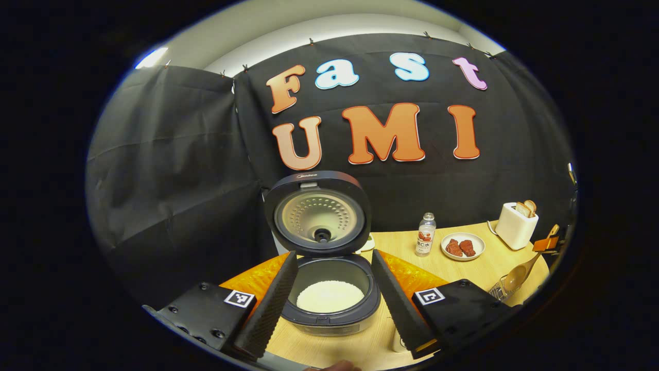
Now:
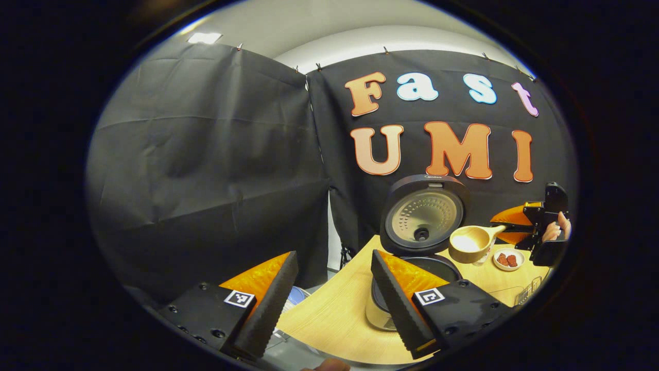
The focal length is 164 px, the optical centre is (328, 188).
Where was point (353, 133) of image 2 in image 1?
[275, 130]
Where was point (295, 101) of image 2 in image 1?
[218, 107]
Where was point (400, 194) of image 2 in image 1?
[275, 199]
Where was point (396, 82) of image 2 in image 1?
[315, 72]
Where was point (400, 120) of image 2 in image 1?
[319, 111]
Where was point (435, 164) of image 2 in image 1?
[358, 151]
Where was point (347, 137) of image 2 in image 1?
[270, 135]
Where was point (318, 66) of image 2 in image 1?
[245, 67]
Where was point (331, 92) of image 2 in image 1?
[255, 92]
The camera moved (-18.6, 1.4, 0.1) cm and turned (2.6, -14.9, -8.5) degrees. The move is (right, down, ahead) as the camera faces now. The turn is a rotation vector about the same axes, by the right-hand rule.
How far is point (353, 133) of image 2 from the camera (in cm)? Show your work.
Same point in image 1: (275, 130)
Lens distortion: too large to triangulate
Estimated depth: about 101.2 cm
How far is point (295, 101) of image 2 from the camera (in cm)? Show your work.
Same point in image 1: (218, 107)
Lens distortion: too large to triangulate
Estimated depth: about 97.8 cm
